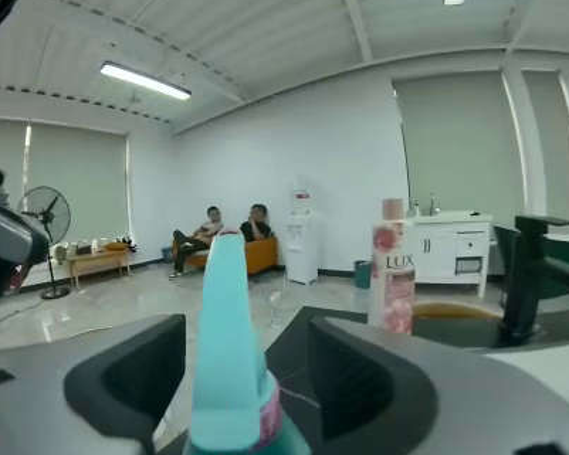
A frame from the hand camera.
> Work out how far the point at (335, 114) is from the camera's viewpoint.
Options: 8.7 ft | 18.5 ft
8.7 ft
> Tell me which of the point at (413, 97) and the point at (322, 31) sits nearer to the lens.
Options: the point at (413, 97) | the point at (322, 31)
the point at (322, 31)
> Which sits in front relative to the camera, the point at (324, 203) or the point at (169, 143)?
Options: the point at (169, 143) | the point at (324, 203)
the point at (324, 203)
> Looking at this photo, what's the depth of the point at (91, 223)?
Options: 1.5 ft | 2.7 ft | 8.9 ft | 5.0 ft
8.9 ft
